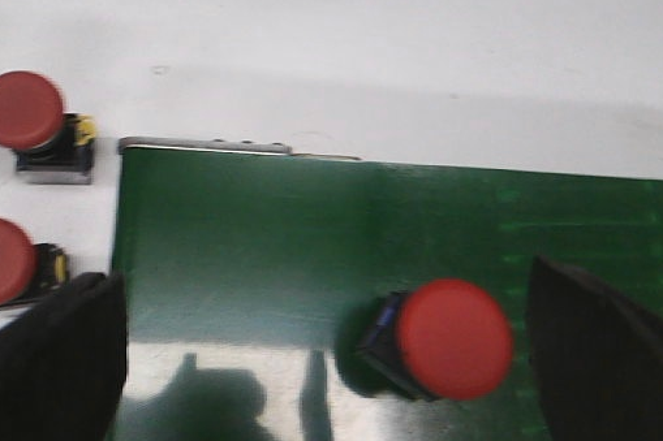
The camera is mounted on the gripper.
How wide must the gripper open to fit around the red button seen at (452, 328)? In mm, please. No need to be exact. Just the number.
36
